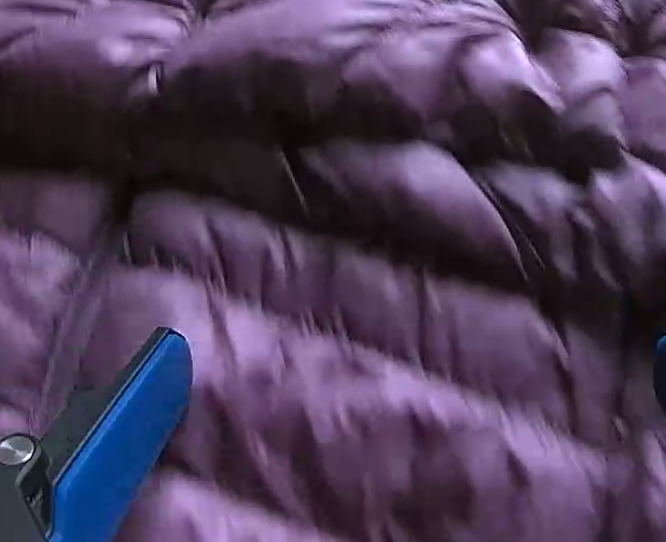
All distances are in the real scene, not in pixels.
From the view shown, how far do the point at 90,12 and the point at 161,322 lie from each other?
0.318 ft

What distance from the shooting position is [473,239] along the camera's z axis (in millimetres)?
130

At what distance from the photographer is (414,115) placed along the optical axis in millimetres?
134

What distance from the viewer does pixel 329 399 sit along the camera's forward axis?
0.122m

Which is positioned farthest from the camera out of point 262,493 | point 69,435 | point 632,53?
point 632,53

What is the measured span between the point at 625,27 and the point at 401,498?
5.86 inches

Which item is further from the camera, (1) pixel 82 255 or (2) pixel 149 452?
(1) pixel 82 255

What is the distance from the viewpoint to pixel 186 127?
14.5 cm

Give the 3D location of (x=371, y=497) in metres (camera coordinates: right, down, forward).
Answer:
(0.007, 0.049, 0.112)

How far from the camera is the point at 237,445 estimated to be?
11.9 cm

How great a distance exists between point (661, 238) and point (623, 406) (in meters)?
0.040

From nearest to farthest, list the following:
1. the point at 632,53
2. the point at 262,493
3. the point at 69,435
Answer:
the point at 69,435 → the point at 262,493 → the point at 632,53

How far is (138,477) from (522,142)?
0.375 ft

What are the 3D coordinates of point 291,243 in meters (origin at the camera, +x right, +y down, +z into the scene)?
(-0.010, -0.007, 0.140)

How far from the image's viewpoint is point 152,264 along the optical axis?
143mm

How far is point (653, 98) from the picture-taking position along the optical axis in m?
0.126

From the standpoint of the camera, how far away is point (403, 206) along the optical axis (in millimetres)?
133

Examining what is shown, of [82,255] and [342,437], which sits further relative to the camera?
[82,255]

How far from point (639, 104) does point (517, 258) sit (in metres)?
0.055

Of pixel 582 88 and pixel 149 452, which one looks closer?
pixel 149 452

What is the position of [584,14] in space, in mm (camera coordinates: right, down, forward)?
(73, -75, 139)

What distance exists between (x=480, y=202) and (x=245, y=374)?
2.70 inches

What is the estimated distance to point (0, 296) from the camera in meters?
0.138
